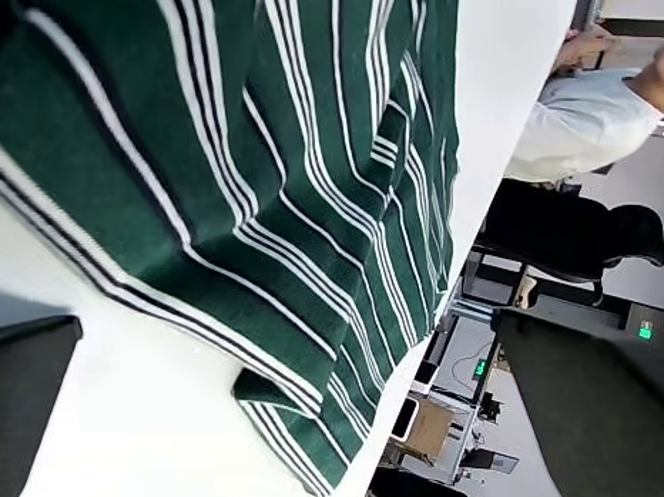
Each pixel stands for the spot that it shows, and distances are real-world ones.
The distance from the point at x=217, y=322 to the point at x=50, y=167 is 58 millimeters.
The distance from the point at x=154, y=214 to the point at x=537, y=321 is 85 millimeters.
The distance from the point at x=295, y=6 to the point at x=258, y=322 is 90 millimeters.
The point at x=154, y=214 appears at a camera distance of 98 millimeters.
